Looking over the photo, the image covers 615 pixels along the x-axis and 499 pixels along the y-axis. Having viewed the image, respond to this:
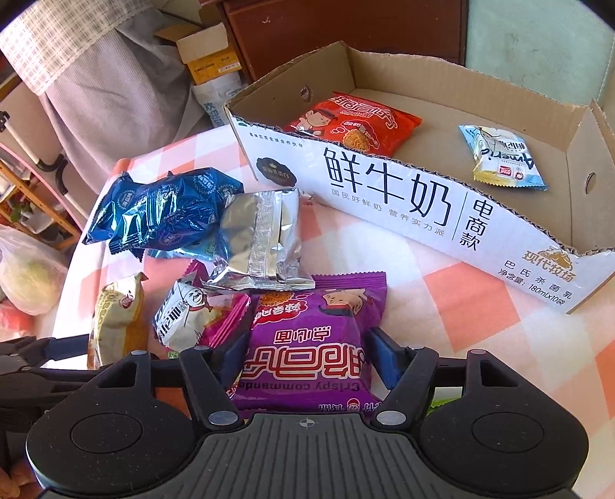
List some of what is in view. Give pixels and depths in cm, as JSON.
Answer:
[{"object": "silver pack", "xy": [261, 238], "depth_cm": 18.2}, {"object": "cardboard milk box", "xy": [404, 200], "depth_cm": 16.1}, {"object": "red snack pack", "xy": [354, 123], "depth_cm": 20.3}, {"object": "small light-blue pack", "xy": [499, 157], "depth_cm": 17.7}, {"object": "purple noodle-snack pack", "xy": [318, 318], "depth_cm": 12.7}]

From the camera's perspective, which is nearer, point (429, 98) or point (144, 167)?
point (429, 98)

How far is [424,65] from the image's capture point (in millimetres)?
230

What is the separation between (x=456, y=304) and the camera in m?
0.166

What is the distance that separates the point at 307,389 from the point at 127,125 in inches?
27.14

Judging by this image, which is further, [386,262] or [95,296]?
[95,296]

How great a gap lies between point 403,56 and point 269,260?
0.863 ft

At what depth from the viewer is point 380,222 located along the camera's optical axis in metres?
0.196

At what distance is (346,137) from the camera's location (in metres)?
0.198

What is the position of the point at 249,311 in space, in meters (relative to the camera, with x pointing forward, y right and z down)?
(0.153, -0.032, 0.025)

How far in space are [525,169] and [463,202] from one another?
107 mm

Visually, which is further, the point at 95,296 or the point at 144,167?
the point at 144,167

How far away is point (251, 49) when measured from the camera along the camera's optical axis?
40.3cm

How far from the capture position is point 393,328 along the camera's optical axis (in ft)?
0.555

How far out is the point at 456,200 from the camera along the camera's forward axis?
13.4 cm

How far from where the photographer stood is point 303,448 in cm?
4.8

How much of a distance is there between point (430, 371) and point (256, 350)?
0.073 m

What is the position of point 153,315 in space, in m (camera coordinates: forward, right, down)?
(0.209, -0.128, 0.041)
